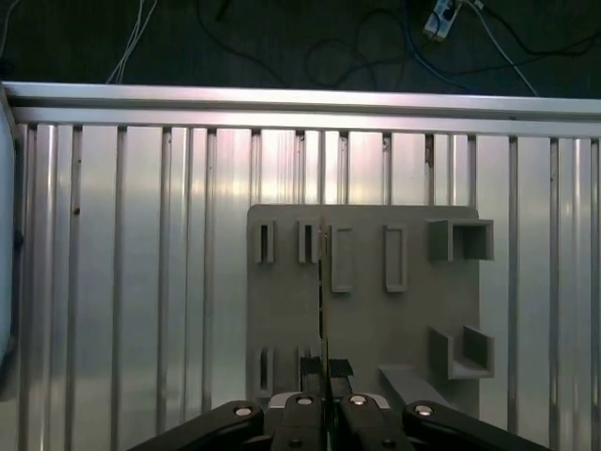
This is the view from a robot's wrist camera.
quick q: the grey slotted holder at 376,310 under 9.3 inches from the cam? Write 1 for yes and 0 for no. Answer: 0
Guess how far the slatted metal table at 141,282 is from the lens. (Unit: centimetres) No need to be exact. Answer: The slatted metal table at 141,282 sits about 33 centimetres away.
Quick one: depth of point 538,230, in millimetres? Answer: 342 millimetres from the camera.
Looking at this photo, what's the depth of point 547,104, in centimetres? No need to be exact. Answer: It's roughly 34 centimetres from the lens.
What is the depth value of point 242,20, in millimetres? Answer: The depth is 1158 millimetres.
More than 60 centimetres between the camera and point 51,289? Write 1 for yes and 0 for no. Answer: 0
